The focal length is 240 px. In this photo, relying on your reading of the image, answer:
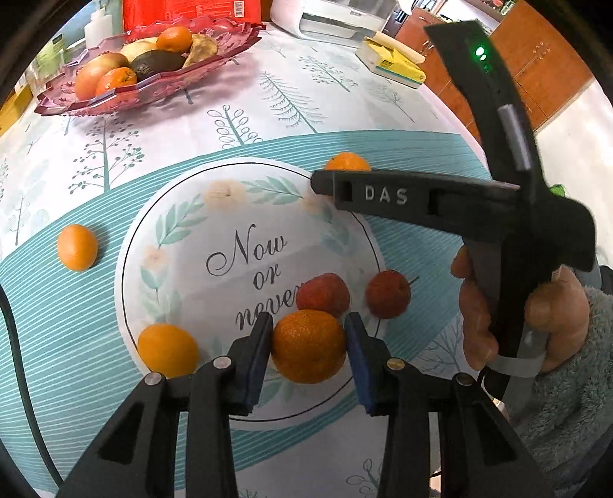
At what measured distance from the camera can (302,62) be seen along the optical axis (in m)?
0.289

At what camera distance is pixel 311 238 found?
178mm

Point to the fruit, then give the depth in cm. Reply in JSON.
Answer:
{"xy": [348, 162], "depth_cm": 16.9}

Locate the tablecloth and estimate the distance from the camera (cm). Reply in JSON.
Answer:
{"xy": [345, 115], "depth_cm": 25.3}

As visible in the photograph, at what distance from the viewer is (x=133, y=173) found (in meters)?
0.150

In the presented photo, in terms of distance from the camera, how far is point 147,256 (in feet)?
0.446

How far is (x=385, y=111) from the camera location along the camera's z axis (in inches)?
11.52

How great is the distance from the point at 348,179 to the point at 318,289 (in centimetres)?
6.7

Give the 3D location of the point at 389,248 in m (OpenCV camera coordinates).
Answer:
(0.074, -0.010, 0.198)

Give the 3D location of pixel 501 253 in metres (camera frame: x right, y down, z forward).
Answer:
(0.075, -0.002, 0.067)

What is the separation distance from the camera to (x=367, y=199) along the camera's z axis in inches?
3.96

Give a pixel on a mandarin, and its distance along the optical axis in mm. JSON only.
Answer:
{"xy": [308, 347], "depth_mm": 99}

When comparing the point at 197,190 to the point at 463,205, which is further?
the point at 197,190

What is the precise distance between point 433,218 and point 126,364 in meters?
0.186

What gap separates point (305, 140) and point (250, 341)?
0.649ft

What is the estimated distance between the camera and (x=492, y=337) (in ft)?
0.299

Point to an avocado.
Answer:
(157,63)

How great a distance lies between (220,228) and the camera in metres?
0.159

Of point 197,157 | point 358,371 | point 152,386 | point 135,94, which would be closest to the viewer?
point 152,386

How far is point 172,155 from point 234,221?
3.53 inches

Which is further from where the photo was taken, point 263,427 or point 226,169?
point 226,169

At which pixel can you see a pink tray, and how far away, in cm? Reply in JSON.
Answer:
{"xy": [161, 92], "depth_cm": 13.7}

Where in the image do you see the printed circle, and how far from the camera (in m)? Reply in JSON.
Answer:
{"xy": [245, 215], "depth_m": 0.168}
